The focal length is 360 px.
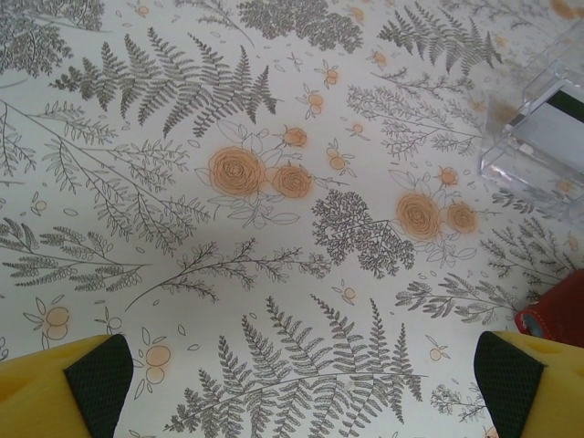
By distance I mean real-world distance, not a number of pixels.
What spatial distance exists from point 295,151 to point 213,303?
0.421 feet

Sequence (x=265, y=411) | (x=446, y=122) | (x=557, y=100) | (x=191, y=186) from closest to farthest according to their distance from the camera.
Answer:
(x=265, y=411), (x=191, y=186), (x=557, y=100), (x=446, y=122)

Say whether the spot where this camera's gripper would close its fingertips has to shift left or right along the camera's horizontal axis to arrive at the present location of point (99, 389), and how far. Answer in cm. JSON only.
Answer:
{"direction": "left", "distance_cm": 4.7}

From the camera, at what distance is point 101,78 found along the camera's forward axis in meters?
0.252

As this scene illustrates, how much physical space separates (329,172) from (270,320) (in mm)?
121

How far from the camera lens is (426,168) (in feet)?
1.003

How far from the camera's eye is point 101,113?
242 millimetres

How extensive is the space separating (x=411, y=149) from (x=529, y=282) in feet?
0.483

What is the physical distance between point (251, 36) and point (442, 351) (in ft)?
0.962

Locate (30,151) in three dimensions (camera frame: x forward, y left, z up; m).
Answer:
(0.220, 0.166, 0.043)

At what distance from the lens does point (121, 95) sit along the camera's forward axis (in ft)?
0.825

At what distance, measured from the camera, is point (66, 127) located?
232 mm

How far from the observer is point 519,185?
32.7cm

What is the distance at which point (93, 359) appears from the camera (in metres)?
0.079

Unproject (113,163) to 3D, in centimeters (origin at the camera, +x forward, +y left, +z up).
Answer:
(23.2, 11.9, 3.7)

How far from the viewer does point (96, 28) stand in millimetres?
266

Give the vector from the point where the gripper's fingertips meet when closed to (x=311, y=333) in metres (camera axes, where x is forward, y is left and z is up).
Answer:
(0.133, -0.009, -0.038)

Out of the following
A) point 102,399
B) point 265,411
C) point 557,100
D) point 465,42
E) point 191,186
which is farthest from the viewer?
point 465,42

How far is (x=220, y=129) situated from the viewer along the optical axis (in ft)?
0.865

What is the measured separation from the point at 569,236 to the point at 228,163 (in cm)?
31.4

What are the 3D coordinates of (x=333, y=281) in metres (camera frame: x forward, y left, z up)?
(0.244, -0.026, -0.042)

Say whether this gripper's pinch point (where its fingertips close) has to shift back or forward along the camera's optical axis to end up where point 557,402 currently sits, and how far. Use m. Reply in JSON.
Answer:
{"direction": "back", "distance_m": 0.029}

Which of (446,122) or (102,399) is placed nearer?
(102,399)

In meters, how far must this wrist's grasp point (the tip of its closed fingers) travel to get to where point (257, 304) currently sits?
0.134

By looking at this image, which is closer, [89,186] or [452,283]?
[89,186]

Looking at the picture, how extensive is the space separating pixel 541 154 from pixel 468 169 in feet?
0.212

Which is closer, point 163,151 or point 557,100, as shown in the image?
point 163,151
